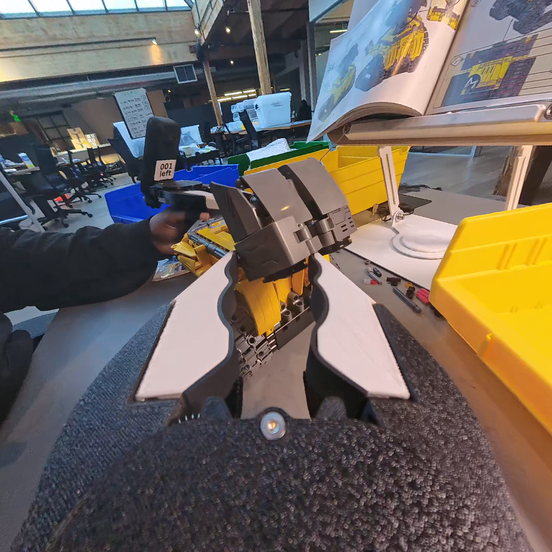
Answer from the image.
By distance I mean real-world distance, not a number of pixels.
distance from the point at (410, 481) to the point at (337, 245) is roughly 11.8 cm
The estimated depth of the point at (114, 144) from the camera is 347.3 cm.
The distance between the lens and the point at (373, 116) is 26.6 cm.
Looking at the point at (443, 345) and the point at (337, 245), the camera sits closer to the point at (337, 245).
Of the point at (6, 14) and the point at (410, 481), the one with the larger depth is the point at (6, 14).
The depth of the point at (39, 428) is 20.3 cm.
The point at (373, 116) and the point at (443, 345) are 25.5 cm apart.
